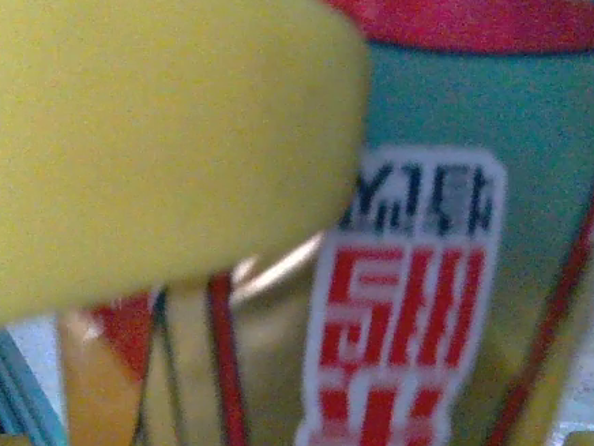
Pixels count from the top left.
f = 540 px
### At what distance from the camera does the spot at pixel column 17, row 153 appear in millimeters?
around 29 mm

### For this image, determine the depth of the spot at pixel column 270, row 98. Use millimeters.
around 34 mm

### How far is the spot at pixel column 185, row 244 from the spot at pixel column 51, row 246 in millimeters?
around 8 mm

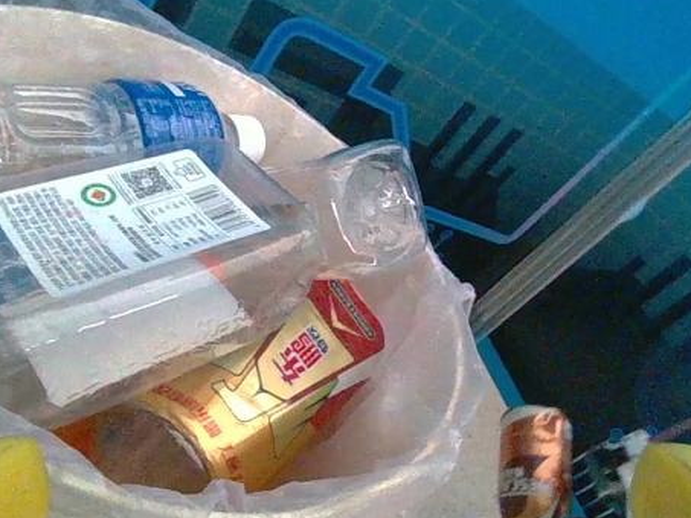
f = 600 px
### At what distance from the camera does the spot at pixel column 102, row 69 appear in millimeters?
around 300 mm

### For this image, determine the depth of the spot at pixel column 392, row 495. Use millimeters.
around 203 mm

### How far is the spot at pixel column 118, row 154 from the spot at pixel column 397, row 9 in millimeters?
around 375 mm

